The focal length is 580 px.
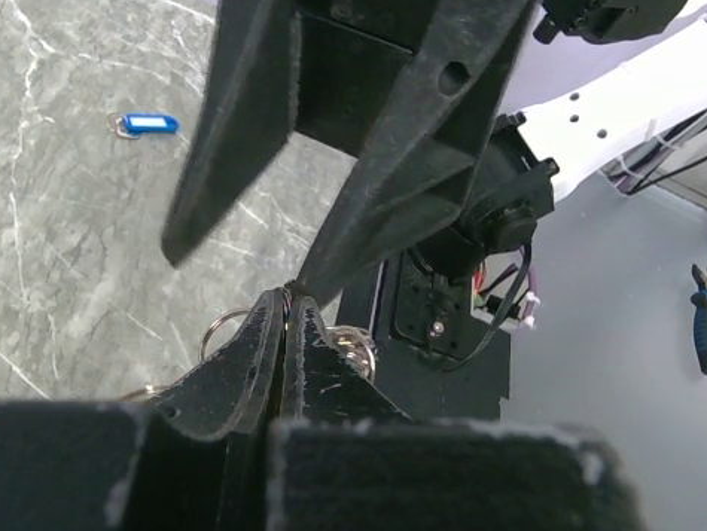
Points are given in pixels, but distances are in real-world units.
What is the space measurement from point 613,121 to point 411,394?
0.813 feet

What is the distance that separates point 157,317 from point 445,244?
0.240m

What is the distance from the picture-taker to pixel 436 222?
197 mm

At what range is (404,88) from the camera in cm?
15.0

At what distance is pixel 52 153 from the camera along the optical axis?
44.4cm

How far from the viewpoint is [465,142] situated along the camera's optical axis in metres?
0.178

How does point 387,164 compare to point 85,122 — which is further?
point 85,122

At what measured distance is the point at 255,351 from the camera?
0.103 m

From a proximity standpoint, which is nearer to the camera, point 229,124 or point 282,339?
point 282,339

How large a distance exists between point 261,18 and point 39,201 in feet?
1.091

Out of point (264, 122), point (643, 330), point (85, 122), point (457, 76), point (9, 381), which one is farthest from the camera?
point (643, 330)

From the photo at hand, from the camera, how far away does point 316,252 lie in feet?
0.512

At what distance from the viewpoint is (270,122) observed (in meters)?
0.189

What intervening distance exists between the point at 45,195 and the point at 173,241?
12.41 inches

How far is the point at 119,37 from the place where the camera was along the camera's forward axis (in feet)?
1.789

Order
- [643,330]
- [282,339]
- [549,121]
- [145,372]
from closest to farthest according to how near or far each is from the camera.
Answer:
1. [282,339]
2. [145,372]
3. [549,121]
4. [643,330]

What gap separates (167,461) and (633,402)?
0.591 meters

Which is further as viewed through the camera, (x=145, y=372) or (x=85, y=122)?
(x=85, y=122)

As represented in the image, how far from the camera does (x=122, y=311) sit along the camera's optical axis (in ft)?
1.312

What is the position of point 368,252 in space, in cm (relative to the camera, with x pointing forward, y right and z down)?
(17.5, 0.4, -0.4)

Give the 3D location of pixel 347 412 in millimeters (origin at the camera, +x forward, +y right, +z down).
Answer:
(79, -1, 20)

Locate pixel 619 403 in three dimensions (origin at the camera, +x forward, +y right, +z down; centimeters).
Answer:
(54.8, 24.1, 12.5)

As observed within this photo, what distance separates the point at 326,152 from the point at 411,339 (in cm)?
21.0
